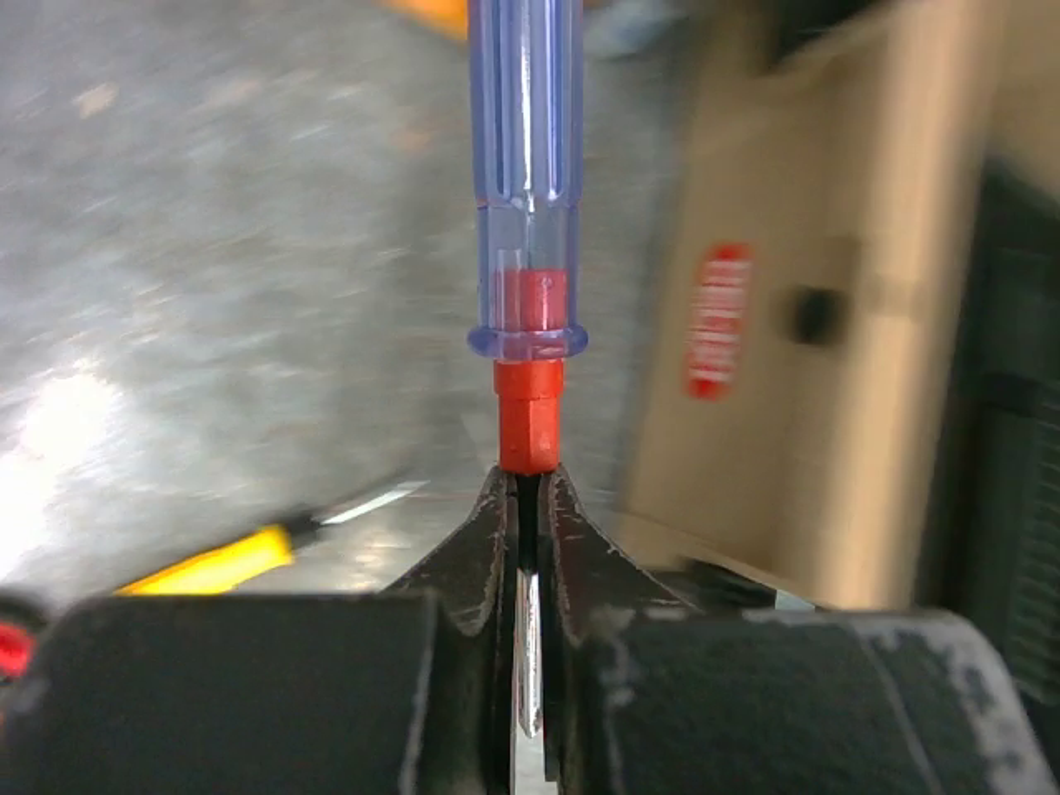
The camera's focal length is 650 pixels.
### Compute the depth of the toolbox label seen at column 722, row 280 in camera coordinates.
Around 31.2 centimeters.

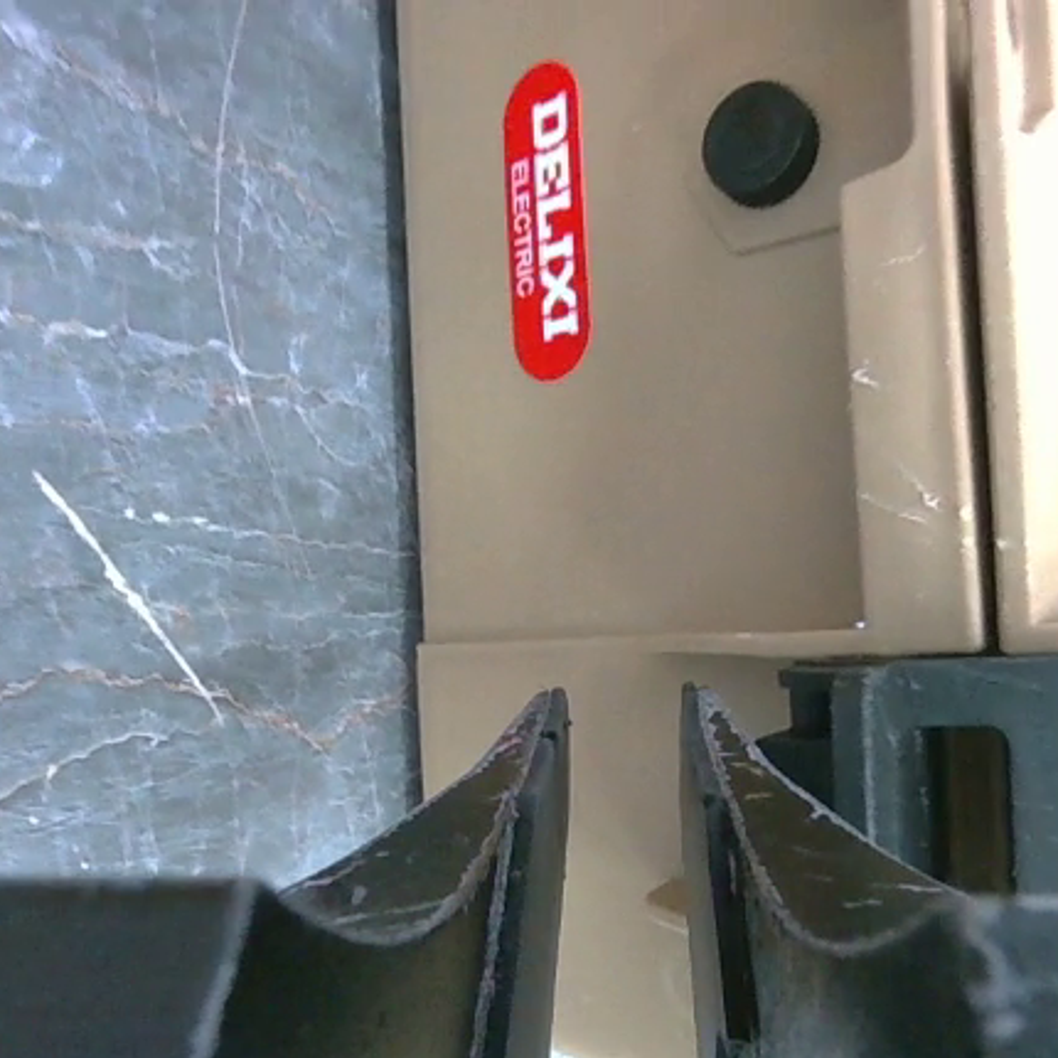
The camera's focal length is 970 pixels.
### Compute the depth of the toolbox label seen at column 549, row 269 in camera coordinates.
Around 23.6 centimeters.

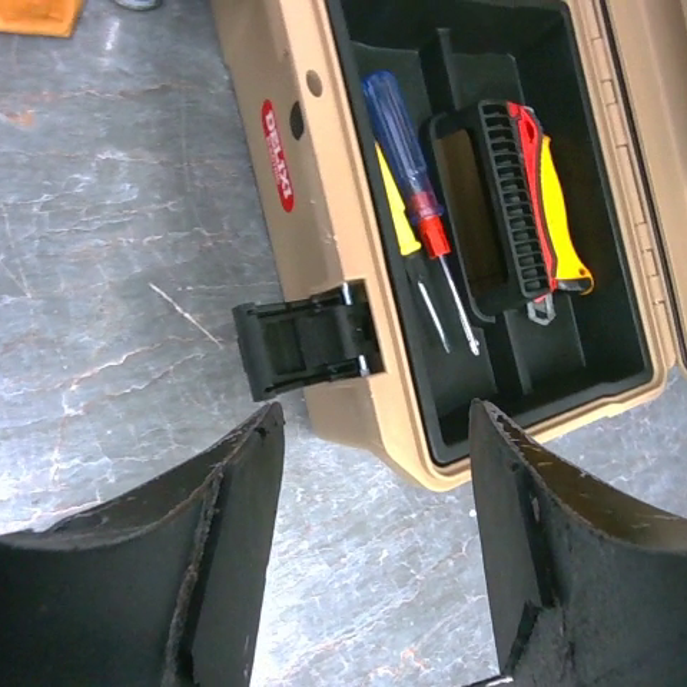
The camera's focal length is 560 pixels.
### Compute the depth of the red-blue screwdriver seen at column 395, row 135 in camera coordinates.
Around 34.9 centimeters.

